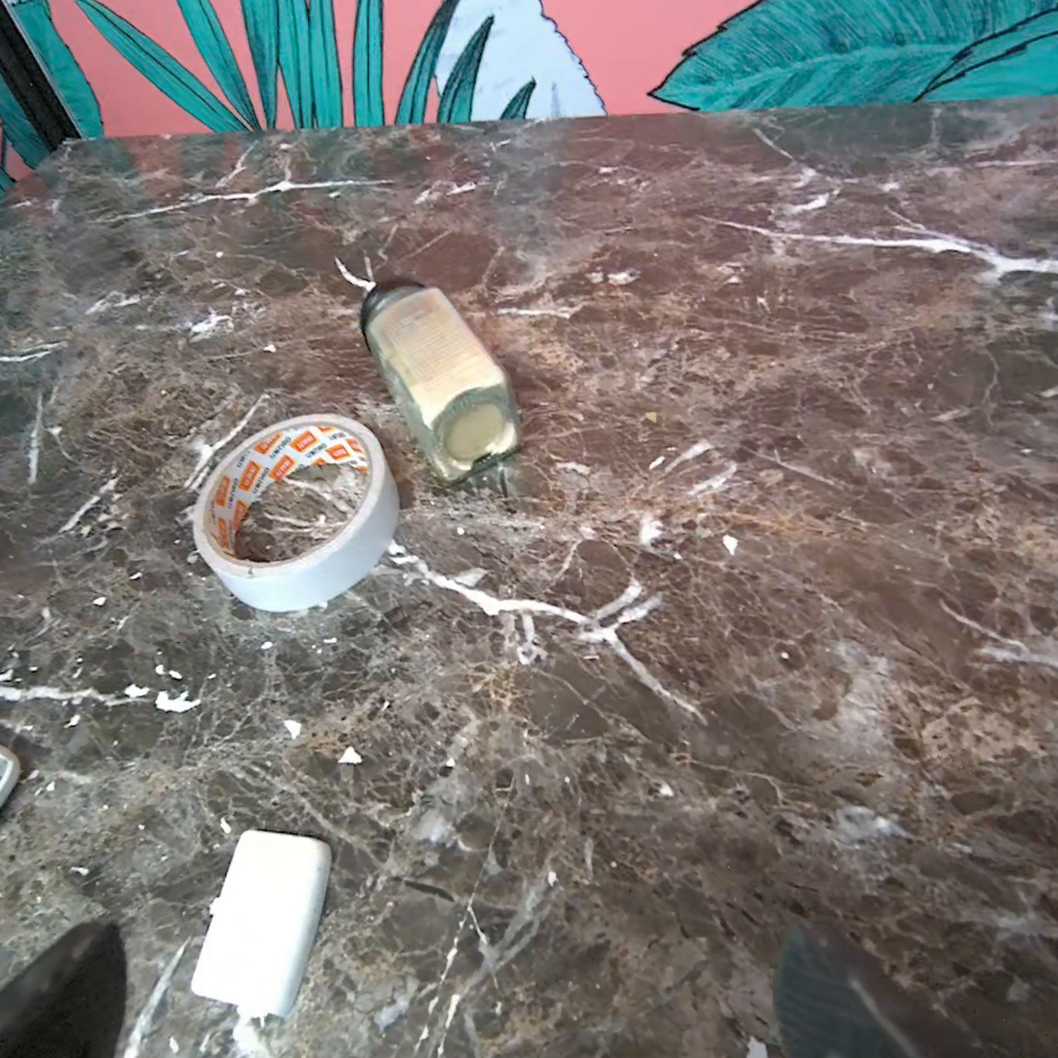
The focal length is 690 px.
Which vertical edge of the frame is the closest one to the tape roll, right or left?
Left.
Sorting the image centre and the tape roll by x descending, which comes first, the centre or the object?
The centre.
If you slide a sheet of paper down over the printed photo from its top edge, which of the tape roll or the small beige bottle @ (x=442, y=370) gets hidden first?
The small beige bottle.
